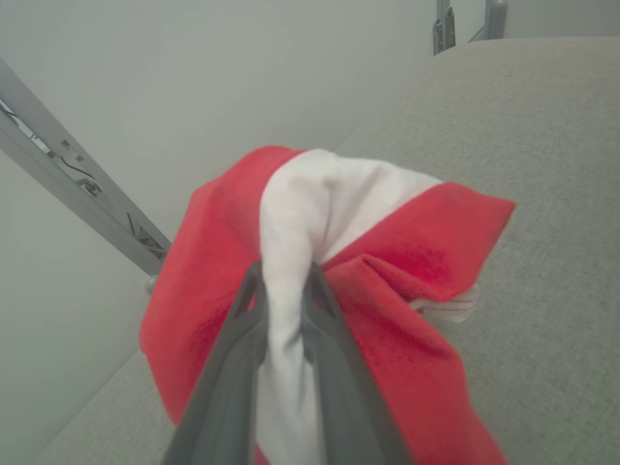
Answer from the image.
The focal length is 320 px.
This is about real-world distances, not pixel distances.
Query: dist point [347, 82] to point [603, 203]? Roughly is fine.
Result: 0.60 m
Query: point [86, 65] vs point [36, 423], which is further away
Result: point [36, 423]
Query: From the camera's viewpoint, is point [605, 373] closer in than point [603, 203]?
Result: yes
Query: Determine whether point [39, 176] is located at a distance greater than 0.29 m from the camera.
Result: yes
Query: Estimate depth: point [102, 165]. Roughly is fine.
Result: 0.44 m
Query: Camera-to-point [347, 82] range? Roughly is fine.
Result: 0.73 m
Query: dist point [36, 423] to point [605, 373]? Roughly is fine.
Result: 0.72 m
